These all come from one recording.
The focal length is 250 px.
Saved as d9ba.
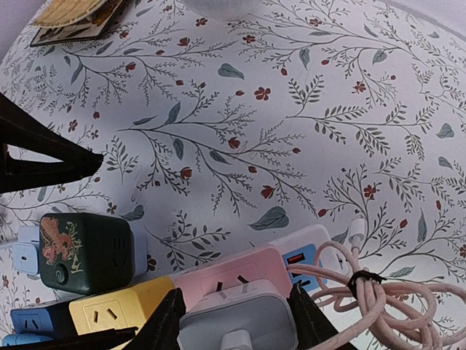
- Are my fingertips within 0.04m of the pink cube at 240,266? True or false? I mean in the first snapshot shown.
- True
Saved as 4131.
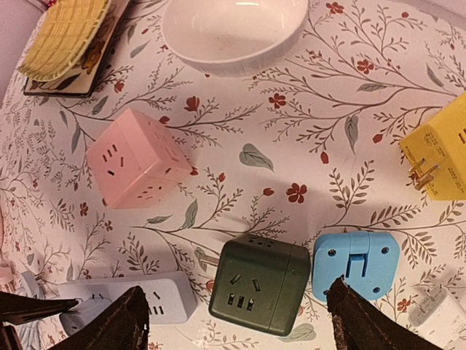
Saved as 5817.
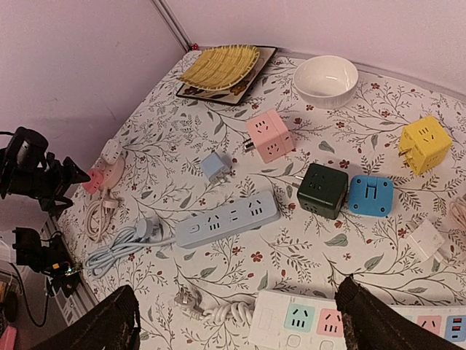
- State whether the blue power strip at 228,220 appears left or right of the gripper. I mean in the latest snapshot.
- Left
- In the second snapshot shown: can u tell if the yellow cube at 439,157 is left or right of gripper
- Right
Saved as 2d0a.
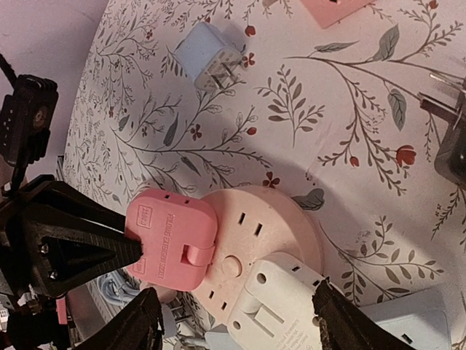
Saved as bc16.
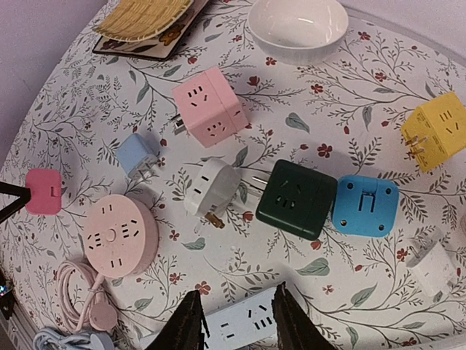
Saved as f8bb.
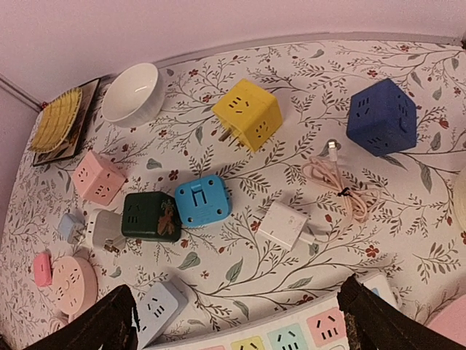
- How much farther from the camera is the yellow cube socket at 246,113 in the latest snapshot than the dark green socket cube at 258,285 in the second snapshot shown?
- 0.135m
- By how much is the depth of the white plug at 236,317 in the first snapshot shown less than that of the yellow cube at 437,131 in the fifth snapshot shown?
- 0.097m
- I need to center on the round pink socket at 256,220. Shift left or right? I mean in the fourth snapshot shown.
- Right
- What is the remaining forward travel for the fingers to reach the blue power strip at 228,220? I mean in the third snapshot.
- 0.248m
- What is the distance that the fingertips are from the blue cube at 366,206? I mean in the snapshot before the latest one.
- 0.173m
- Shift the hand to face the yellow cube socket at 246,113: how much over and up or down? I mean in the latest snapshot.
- Right by 0.014m, then up by 0.030m
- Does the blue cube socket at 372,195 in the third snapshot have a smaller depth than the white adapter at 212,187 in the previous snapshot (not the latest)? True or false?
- False
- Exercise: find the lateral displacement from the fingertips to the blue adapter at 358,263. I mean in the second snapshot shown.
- Right by 0.087m
